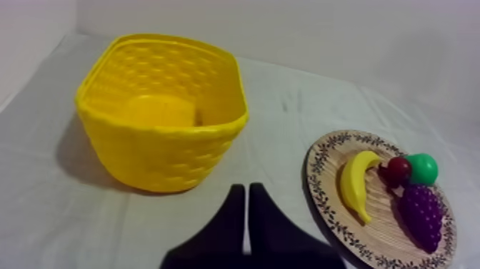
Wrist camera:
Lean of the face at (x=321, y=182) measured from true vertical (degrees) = 86
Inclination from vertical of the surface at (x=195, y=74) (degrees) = 9
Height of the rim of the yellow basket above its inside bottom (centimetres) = 11.2
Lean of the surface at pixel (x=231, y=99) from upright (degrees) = 10
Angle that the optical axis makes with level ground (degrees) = 38
